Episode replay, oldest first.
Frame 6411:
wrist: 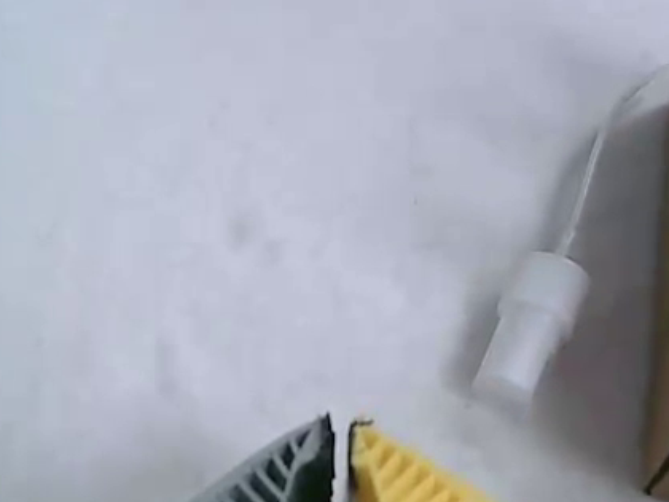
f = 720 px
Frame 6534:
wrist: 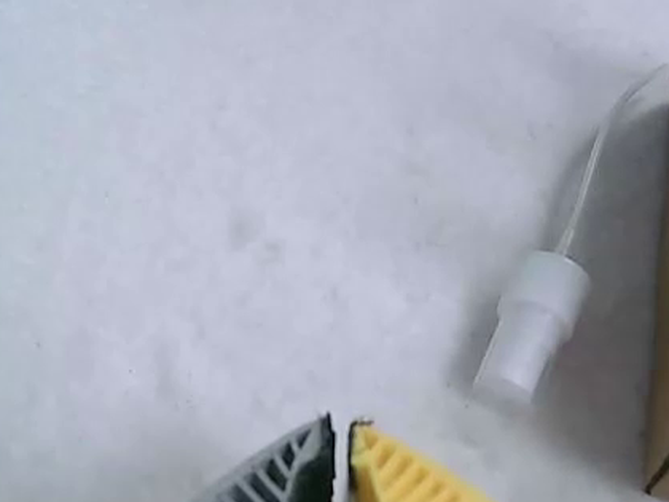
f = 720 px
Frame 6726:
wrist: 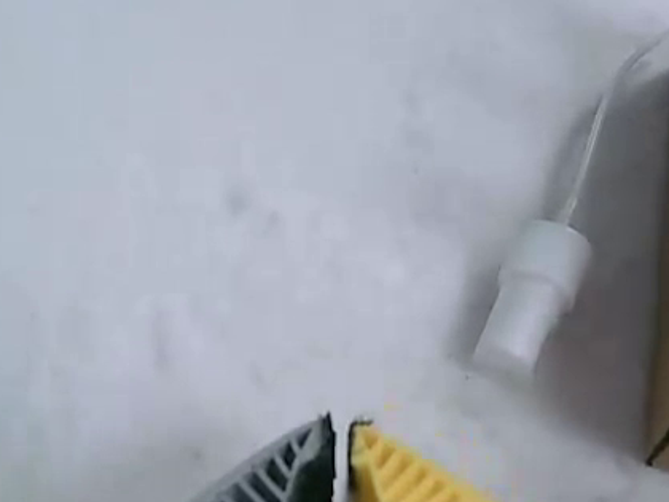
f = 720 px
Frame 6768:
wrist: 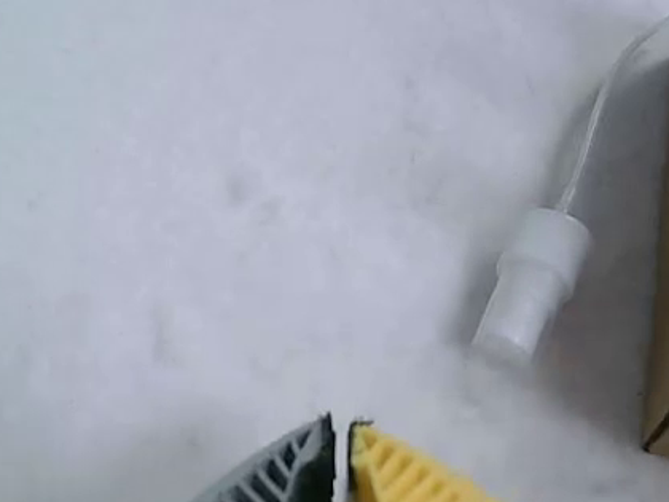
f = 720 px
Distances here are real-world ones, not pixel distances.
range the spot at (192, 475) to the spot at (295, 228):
8 cm
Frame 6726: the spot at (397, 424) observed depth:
18 cm
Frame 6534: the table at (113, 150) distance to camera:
26 cm
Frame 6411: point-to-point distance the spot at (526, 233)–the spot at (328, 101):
9 cm
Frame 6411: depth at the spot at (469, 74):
26 cm
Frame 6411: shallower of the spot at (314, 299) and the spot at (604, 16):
the spot at (314, 299)
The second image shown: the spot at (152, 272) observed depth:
23 cm
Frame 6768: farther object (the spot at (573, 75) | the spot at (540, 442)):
the spot at (573, 75)
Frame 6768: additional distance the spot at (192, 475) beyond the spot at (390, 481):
7 cm
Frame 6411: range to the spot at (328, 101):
26 cm
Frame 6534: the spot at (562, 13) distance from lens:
28 cm
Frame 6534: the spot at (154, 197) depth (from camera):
25 cm
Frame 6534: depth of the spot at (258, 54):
28 cm
